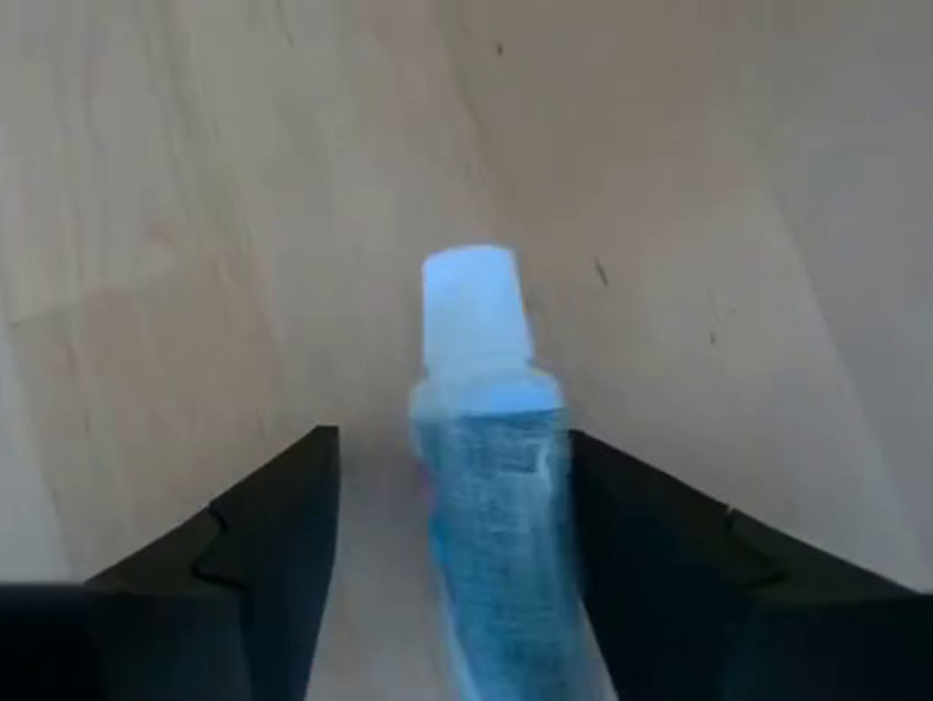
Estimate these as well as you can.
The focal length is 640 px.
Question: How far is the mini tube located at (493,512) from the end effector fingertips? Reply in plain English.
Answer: Straight-line range from the fingertips to the mini tube located at (493,512): 0.6 in.

